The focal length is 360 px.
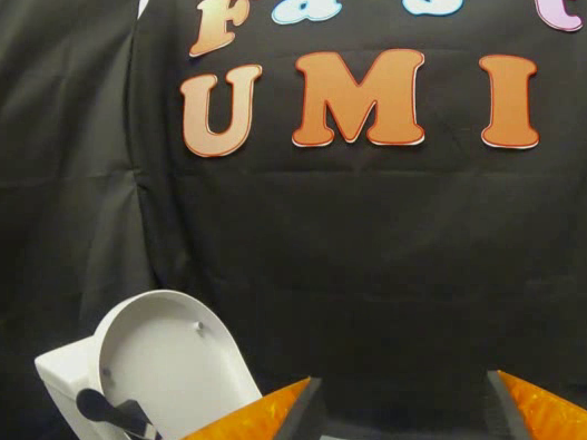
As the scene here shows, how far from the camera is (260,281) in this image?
134.3cm

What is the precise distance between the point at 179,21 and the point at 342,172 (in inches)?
47.67

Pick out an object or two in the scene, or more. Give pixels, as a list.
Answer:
- toilet lid [165, 367]
- tank [65, 372]

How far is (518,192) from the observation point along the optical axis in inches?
36.53

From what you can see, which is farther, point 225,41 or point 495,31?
point 225,41

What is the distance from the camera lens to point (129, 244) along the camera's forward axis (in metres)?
1.385

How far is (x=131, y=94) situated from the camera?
1.418m

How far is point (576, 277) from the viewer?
86.0cm

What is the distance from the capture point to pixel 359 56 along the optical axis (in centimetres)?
109.1

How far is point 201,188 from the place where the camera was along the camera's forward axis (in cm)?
140.6

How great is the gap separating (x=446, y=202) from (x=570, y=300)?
574mm

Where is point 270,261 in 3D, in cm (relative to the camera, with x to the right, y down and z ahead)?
(-9.0, 16.9, 130.9)

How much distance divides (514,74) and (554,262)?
72.1cm

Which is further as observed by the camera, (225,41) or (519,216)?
(225,41)

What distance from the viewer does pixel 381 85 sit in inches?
42.07

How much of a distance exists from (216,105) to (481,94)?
0.974 m

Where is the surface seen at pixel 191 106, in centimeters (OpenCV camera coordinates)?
(-45.7, -52.3, 138.2)

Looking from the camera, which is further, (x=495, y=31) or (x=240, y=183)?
(x=240, y=183)
